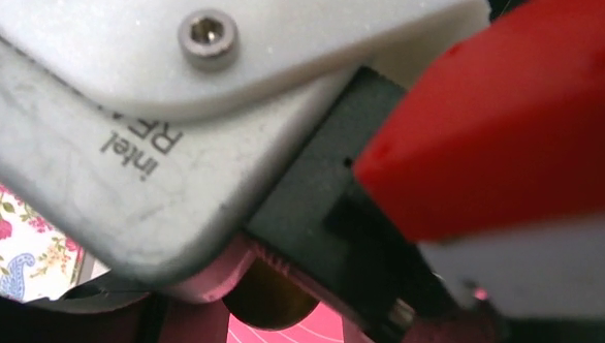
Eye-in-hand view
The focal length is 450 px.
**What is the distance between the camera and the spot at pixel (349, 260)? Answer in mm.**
Approx. 43 millimetres.

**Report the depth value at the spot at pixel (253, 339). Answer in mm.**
Approx. 304 millimetres.

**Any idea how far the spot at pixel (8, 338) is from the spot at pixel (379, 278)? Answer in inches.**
Approx. 1.3 inches.

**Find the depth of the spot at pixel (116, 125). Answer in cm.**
Approx. 4.3 centimetres.

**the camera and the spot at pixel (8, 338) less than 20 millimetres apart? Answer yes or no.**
No.

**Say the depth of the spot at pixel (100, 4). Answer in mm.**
Approx. 43 millimetres.

